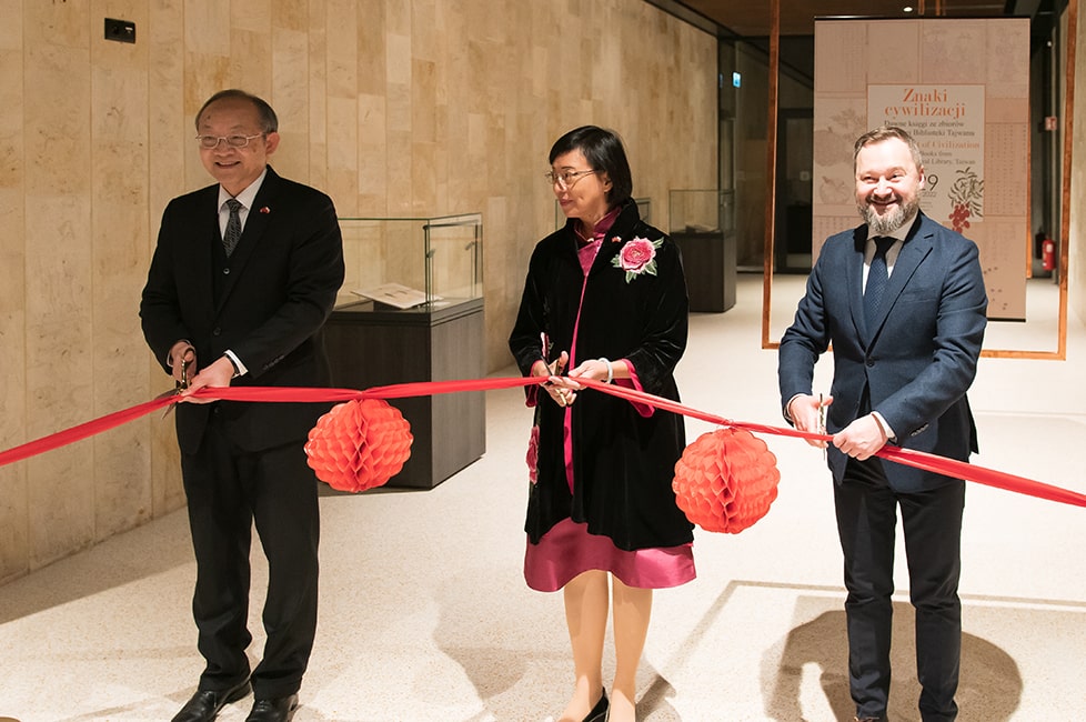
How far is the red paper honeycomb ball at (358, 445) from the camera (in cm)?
339.6
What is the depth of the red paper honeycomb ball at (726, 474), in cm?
317.4
